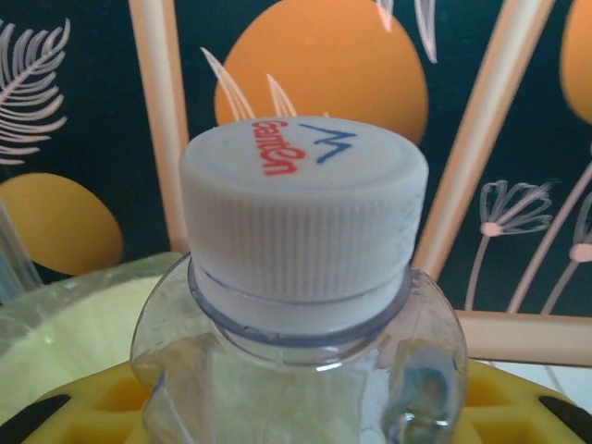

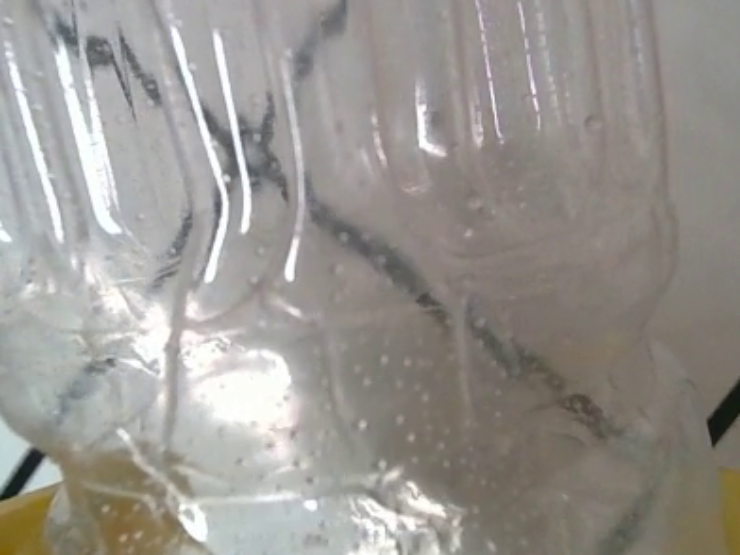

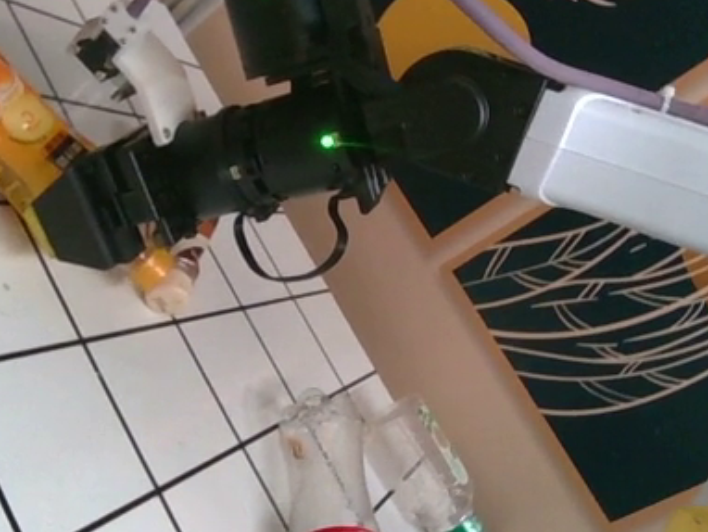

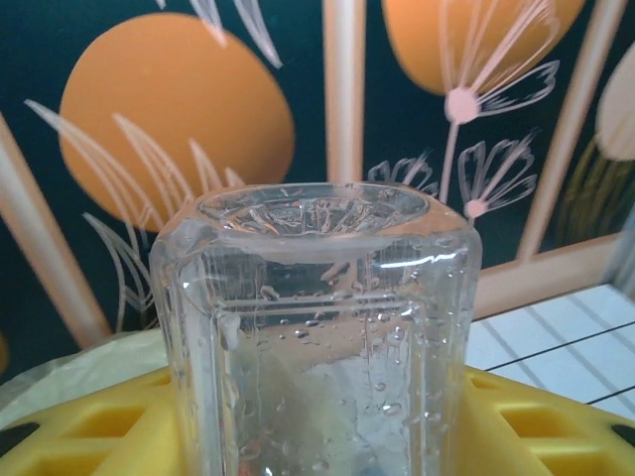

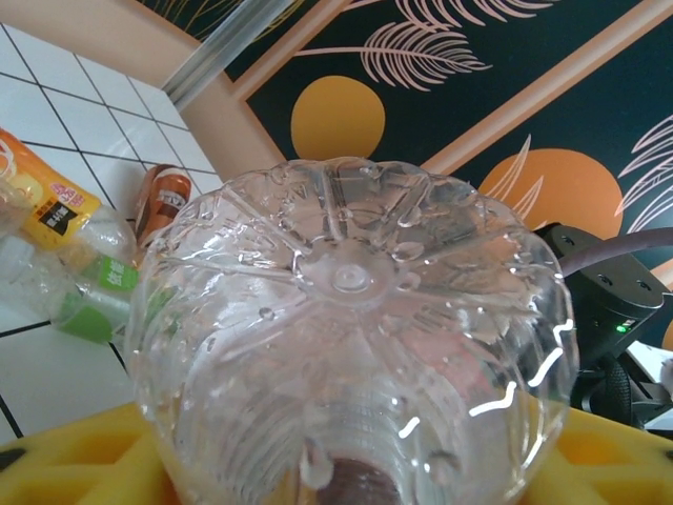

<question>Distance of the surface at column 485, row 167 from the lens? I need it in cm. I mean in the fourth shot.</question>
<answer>55.8 cm</answer>
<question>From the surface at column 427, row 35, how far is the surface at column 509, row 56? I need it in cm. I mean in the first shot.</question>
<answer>8.7 cm</answer>
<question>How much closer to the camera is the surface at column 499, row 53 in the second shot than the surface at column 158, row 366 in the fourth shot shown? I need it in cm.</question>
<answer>22.0 cm</answer>
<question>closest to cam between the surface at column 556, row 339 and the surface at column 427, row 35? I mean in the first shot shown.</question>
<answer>the surface at column 427, row 35</answer>
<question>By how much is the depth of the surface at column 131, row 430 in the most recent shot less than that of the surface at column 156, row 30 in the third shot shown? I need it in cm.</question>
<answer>72.4 cm</answer>
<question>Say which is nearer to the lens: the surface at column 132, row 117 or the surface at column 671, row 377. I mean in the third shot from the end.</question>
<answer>the surface at column 132, row 117</answer>
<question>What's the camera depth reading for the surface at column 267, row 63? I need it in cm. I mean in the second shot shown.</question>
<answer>13.7 cm</answer>
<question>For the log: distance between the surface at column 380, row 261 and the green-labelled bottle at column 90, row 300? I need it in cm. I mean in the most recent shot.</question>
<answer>31.7 cm</answer>
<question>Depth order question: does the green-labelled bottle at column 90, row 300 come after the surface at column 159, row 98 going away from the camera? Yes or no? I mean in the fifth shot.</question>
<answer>no</answer>
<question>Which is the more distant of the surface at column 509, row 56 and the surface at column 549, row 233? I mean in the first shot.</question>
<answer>the surface at column 549, row 233</answer>
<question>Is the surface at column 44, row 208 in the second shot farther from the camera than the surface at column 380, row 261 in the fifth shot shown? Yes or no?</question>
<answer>yes</answer>
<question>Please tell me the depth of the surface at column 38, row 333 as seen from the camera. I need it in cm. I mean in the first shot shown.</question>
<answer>29.8 cm</answer>
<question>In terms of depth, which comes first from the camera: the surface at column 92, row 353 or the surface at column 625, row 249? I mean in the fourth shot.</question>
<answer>the surface at column 92, row 353</answer>
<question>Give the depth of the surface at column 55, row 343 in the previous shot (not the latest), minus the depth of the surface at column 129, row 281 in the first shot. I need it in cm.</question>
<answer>15.4 cm</answer>
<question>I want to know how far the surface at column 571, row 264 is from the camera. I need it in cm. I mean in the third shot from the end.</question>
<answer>77.6 cm</answer>
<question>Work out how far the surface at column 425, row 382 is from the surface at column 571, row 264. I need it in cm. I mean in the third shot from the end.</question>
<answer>20.2 cm</answer>
